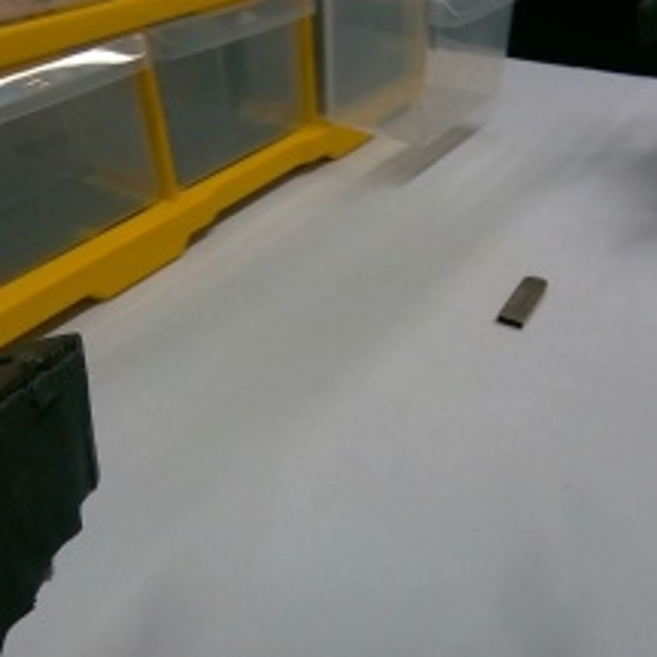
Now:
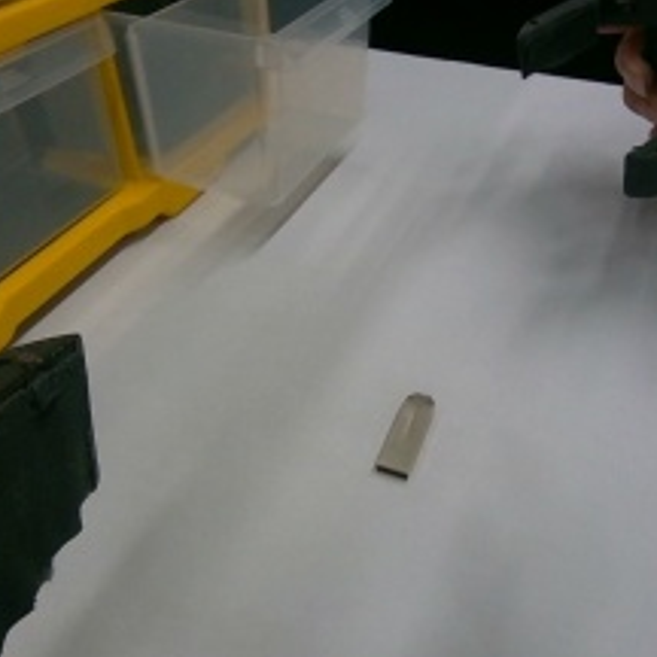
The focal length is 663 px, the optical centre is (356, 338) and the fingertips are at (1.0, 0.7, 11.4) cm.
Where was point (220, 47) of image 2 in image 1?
[396, 7]
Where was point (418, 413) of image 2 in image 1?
[533, 288]
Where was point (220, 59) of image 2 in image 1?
[395, 17]
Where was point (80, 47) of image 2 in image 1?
[291, 4]
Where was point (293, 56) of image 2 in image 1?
[451, 17]
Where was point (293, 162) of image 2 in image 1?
[439, 120]
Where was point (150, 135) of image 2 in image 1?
[329, 85]
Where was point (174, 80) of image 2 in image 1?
[356, 37]
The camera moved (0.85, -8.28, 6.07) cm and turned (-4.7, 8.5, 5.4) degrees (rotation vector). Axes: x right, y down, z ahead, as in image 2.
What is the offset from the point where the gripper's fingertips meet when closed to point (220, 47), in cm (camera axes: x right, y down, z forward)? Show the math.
Match in image 1: (396, 7)
Lens distortion: small
Corrected for the turn = (396, 7) rotated by (4.7, -8.5, -5.4) degrees = (261, -64)
Shift in y = -64 - 47 = -111 px
Pixels from centre = -64 - 338 = -402 px
Depth = (focal length * move down - pixels from centre * move ahead) / shift = (663 * (-8.28) - (-402) * 6.07) / (-111) = (-5489.64 - (-2440.14)) / (-111) = -3049.5 / (-111) = 27.5 cm
Right of the camera = (x - centre x) * depth / focal length = (220 - 356) * 27.5 / 663 = -5.6 cm
Down from the camera = (y - centre y) * depth / focal length = (47 - 338) * 27.5 / 663 = -12.1 cm
From the fingertips = (right, down, depth) - fingertips = (-5.6, -12.1, 27.5) - (1.0, 0.7, 11.4) = (-6.6, -12.8, 16.1) cm
Between the fingers? no
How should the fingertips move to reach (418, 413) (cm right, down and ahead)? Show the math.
Match in image 1: (533, 288)
Lens distortion: small
Corrected for the turn = (533, 288) rotated by (4.7, -8.5, -5.4) degrees = (424, 223)
Shift in y = 223 - 413 = -190 px
Pixels from centre = 223 - 338 = -115 px
Depth = (focal length * move down - pixels from centre * move ahead) / shift = (663 * (-8.28) - (-115) * 6.07) / (-190) = (-5489.64 - (-698.05)) / (-190) = -4791.59 / (-190) = 25.2 cm
Right of the camera = (x - centre x) * depth / focal length = (418 - 356) * 25.2 / 663 = 2.4 cm
Down from the camera = (y - centre y) * depth / focal length = (413 - 338) * 25.2 / 663 = 2.9 cm
From the fingertips = (right, down, depth) - fingertips = (2.4, 2.9, 25.2) - (1.0, 0.7, 11.4) = (1.4, 2.2, 13.8) cm
Between the fingers? no
